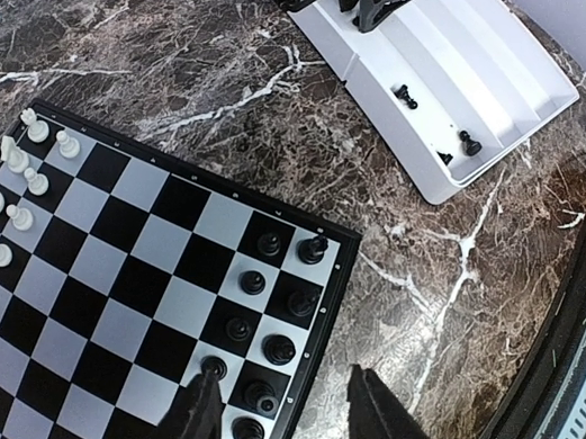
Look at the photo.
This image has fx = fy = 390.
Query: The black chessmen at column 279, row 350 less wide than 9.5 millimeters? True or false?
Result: false
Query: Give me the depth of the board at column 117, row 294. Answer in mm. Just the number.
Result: 226
